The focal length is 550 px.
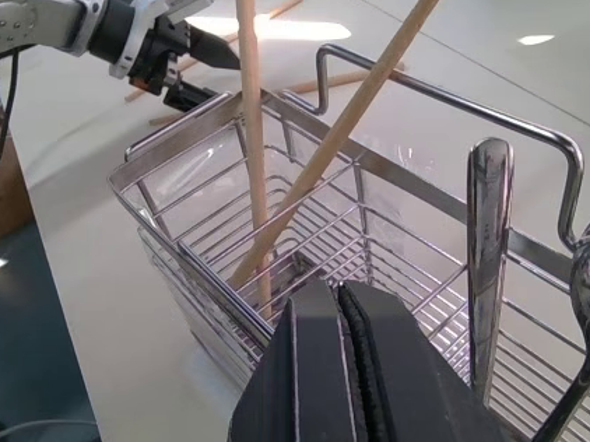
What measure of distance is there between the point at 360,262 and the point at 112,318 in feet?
0.55

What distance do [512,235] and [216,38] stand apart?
0.35 meters

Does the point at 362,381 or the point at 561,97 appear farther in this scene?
the point at 561,97

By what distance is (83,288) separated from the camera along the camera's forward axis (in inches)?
14.97

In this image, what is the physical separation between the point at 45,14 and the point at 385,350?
38.2cm

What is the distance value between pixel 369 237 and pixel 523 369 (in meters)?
0.11

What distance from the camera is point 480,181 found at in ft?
0.54

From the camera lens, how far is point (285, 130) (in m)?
0.27

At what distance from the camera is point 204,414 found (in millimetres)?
300

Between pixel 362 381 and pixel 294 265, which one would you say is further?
pixel 294 265

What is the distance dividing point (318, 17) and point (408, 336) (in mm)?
585

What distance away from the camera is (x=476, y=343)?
0.18 metres

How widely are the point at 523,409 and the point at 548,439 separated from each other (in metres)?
0.10

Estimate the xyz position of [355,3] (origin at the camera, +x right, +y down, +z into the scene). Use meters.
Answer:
(0.066, -0.236, 0.620)

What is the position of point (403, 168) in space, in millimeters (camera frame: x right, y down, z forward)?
(38, -18, 198)

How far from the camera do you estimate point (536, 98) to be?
450mm

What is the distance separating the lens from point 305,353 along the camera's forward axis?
7.0 centimetres

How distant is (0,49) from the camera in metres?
0.37

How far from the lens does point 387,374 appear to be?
67 millimetres

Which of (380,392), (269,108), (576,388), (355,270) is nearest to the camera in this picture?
(380,392)

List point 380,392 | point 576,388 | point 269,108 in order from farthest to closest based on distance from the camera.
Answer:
point 269,108 > point 576,388 > point 380,392

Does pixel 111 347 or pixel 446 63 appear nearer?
pixel 111 347

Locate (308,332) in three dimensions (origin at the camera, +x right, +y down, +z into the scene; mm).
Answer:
(2, 15, 74)
